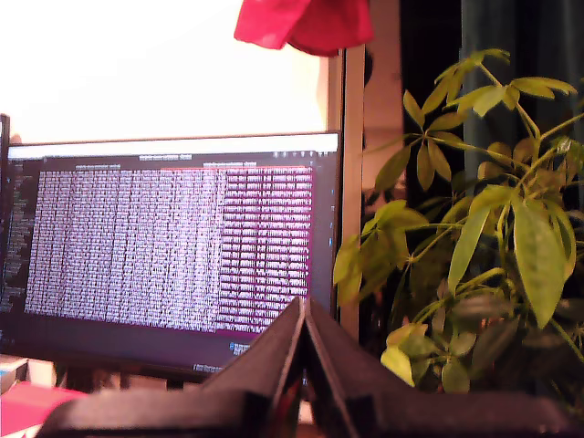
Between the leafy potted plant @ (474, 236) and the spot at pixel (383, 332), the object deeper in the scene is the spot at pixel (383, 332).
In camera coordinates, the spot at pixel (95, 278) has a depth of 600 millimeters.
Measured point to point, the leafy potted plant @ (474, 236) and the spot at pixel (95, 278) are 522 millimeters apart.
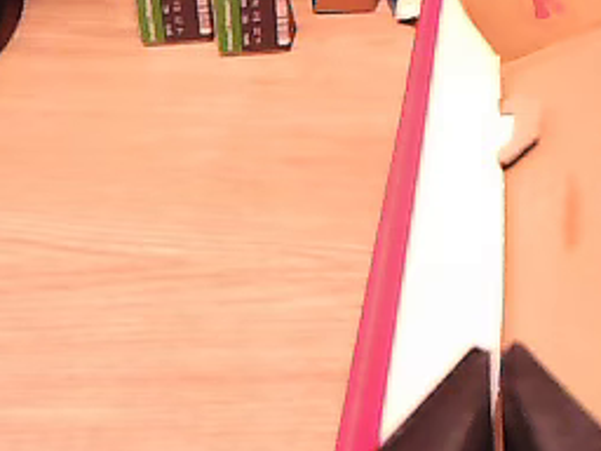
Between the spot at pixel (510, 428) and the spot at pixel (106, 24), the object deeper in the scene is the spot at pixel (106, 24).
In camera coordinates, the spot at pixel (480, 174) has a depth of 319 millimeters.
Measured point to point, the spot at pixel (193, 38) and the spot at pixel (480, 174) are 202 millimeters apart.
